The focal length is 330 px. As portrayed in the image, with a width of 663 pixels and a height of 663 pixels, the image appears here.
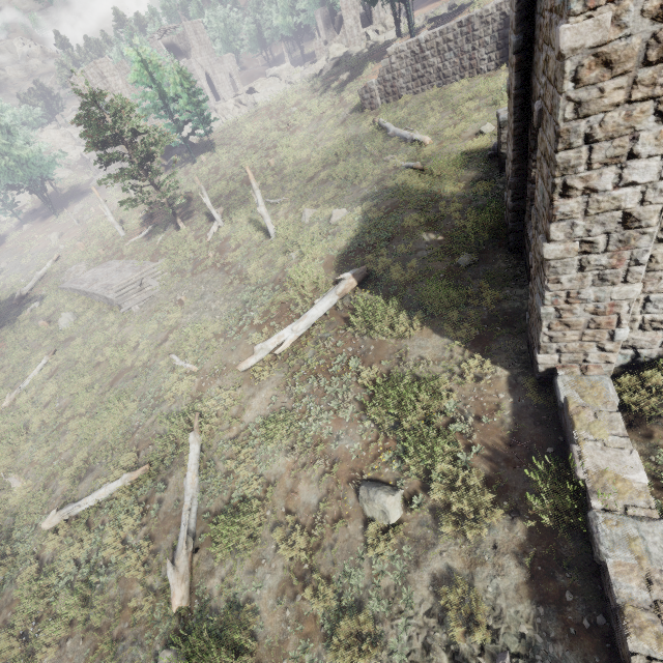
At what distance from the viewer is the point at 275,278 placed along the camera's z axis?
14.5m

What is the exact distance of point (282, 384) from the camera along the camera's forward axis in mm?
10305

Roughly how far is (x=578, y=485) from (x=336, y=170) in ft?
62.2

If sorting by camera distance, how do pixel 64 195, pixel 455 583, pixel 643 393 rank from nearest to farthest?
1. pixel 455 583
2. pixel 643 393
3. pixel 64 195

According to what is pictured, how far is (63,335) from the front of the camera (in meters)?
22.2

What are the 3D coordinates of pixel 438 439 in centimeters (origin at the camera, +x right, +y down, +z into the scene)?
(235, 237, 726)

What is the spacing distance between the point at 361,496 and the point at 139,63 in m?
40.8

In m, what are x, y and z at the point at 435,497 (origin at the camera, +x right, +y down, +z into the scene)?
(2.12, 3.38, 6.73)

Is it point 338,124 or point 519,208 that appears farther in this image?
point 338,124

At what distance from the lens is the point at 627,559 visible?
4.45 m

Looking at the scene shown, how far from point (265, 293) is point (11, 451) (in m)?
14.1

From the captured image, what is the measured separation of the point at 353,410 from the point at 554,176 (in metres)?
6.54

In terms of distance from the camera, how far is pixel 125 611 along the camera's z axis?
7691 mm

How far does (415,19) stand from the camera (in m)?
40.3

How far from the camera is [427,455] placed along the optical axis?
7.50 meters

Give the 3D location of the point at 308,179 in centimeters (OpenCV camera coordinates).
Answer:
(-151, -986, 2153)

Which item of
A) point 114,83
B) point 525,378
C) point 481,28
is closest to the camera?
point 525,378

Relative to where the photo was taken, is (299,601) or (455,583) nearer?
(455,583)

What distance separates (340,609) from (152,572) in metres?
4.90

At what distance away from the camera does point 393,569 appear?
6.36 metres

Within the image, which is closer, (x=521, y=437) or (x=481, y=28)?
(x=521, y=437)

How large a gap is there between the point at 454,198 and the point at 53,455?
1913cm

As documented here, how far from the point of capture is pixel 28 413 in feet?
56.8
